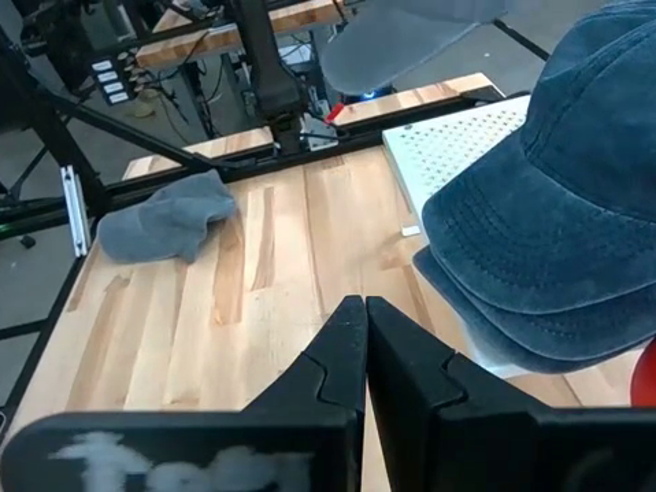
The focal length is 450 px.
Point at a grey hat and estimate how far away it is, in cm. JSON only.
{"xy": [158, 230], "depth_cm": 68.3}
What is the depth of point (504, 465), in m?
0.041
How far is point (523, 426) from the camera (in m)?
0.038
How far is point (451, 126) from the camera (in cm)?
48.7
